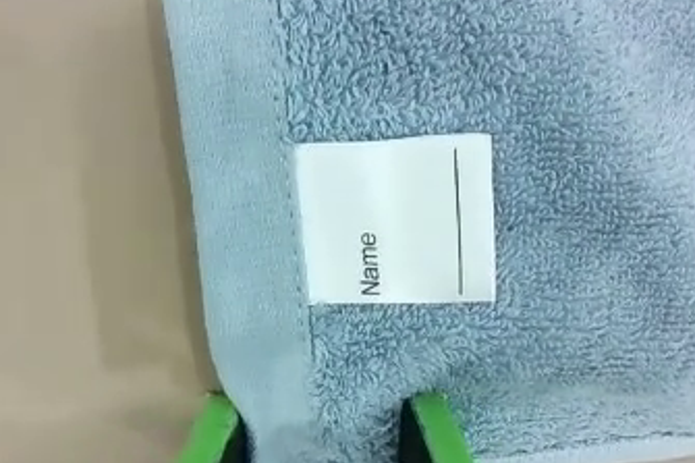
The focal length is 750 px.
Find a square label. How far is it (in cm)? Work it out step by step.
Pixel: (395, 219)
Edge pixels: (298, 222), (491, 218)
Size in the image = √((491 - 298)² + (222 - 218)²) = 193 px
True size ≈ 3.5 cm
Depth = focal length × true size / size in the image = 750 × 3.5 / 193 = 13.6 cm
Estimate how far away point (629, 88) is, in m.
0.12
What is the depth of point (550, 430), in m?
0.15
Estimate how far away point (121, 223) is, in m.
0.13
